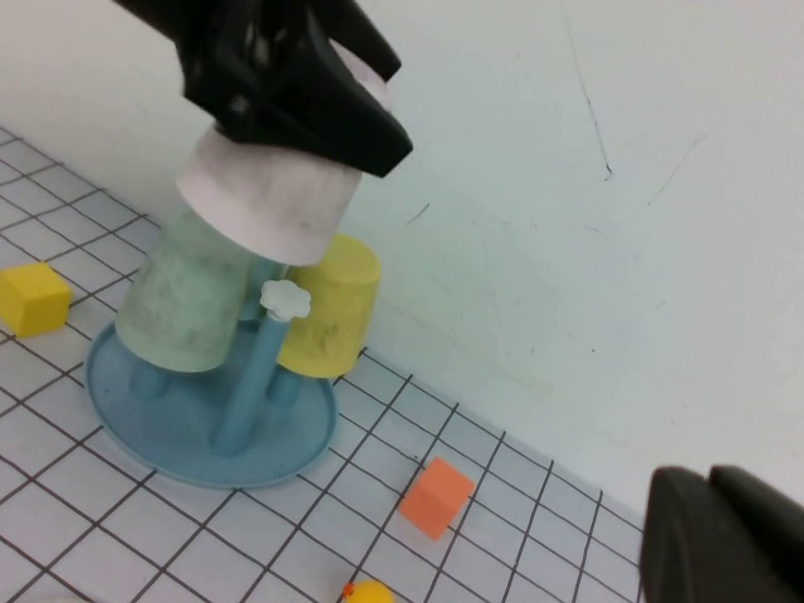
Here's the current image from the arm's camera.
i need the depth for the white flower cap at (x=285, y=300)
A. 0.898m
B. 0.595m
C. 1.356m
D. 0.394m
D

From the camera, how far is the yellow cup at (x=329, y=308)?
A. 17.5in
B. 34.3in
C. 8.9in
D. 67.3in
A

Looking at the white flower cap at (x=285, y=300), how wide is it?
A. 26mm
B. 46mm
A

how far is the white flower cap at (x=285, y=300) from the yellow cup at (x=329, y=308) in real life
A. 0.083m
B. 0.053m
B

